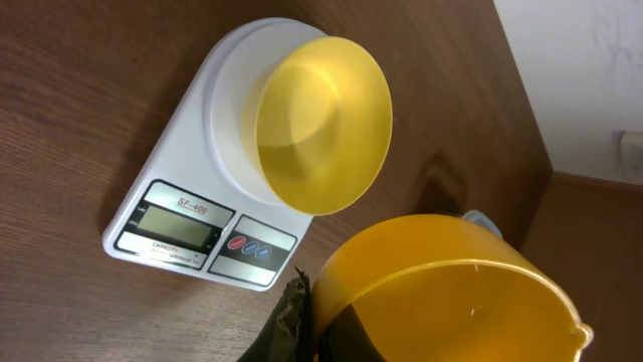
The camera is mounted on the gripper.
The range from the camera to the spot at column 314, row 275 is 37 centimetres.
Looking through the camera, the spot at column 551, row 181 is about 85 centimetres away.
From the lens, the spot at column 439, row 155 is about 48 centimetres away.
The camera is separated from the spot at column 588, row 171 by 78 centimetres.
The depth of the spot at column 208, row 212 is 25 centimetres.
